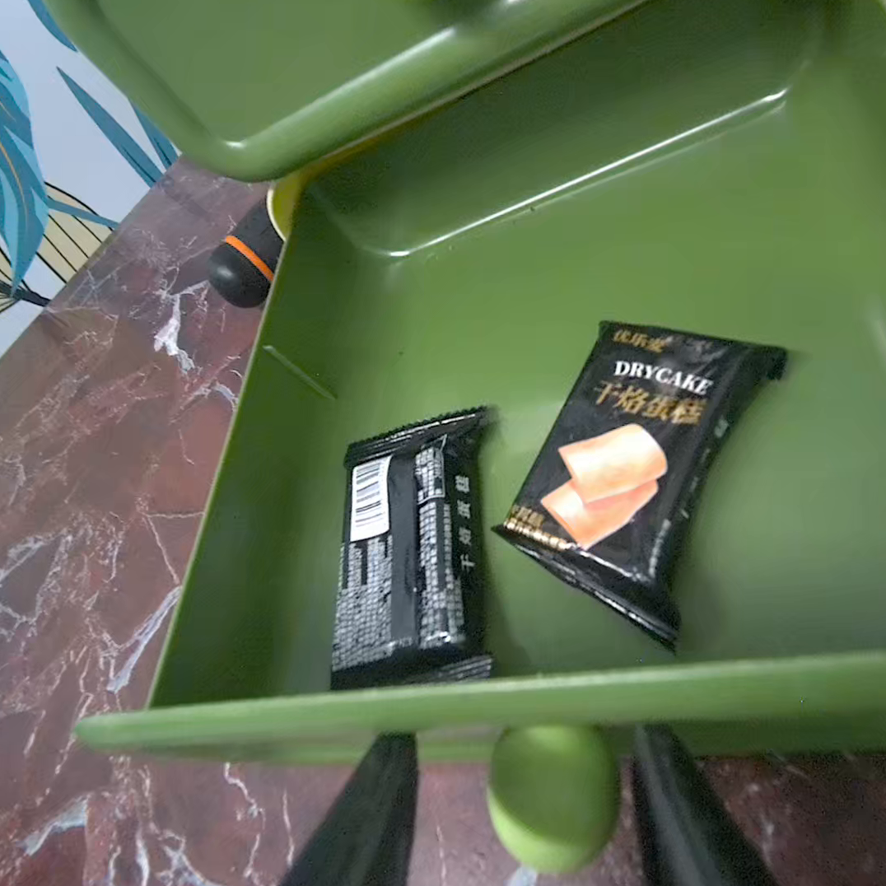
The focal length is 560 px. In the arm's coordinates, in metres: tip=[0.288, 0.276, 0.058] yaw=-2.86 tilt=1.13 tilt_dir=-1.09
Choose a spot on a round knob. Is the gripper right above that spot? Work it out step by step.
Round knob: at (549, 798)
Going straight down, the gripper lands at: (526, 754)
Gap right in the image ≈ 0.004 m
Gap up in the image ≈ -0.005 m
Image right, in the arm's axes = (cos(yaw), sin(yaw)) = (cos(-2.86), sin(-2.86)) = (-0.961, -0.278)
Image up, in the arm's axes = (-sin(yaw), cos(yaw)) = (0.278, -0.961)
Move = gap right × image right + gap up × image up = 0.004 × (-0.961, -0.278) + (-0.005) × (0.278, -0.961) = (-0.005, 0.004) m
New position = tip + move = (0.288, 0.276) + (-0.005, 0.004) = (0.283, 0.280) m
Length of the move = √((-0.005)² + 0.004²) = 0.006 m
Lined up (within 0.02 m)? 0.006 < 0.02, so yes
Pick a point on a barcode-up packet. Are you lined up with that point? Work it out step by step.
Barcode-up packet: at (408, 550)
Going straight down, the gripper lands at: (526, 754)
Gap right in the image ≈ -0.047 m
Gap up in the image ≈ 0.054 m
Image right, in the arm's axes = (cos(yaw), sin(yaw)) = (cos(-2.86), sin(-2.86)) = (-0.961, -0.278)
Image up, in the arm's axes = (-sin(yaw), cos(yaw)) = (0.278, -0.961)
Move = gap right × image right + gap up × image up = -0.047 × (-0.961, -0.278) + 0.054 × (0.278, -0.961) = (0.060, -0.039) m
New position = tip + move = (0.288, 0.276) + (0.060, -0.039) = (0.348, 0.237) m
Length of the move = √(0.060² + (-0.039)²) = 0.072 m
Lined up (within 0.02 m)? 0.072 ≥ 0.02, so no
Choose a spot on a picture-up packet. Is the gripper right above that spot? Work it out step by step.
Picture-up packet: at (635, 473)
Going straight down, the gripper lands at: (526, 754)
Gap right in the image ≈ 0.021 m
Gap up in the image ≈ 0.062 m
Image right, in the arm's axes = (cos(yaw), sin(yaw)) = (cos(-2.86), sin(-2.86)) = (-0.961, -0.278)
Image up, in the arm's axes = (-sin(yaw), cos(yaw)) = (0.278, -0.961)
Move = gap right × image right + gap up × image up = 0.021 × (-0.961, -0.278) + 0.062 × (0.278, -0.961) = (-0.003, -0.065) m
New position = tip + move = (0.288, 0.276) + (-0.003, -0.065) = (0.285, 0.211) m
Length of the move = √((-0.003)² + (-0.065)²) = 0.065 m
Lined up (within 0.02 m)? 0.065 ≥ 0.02, so no
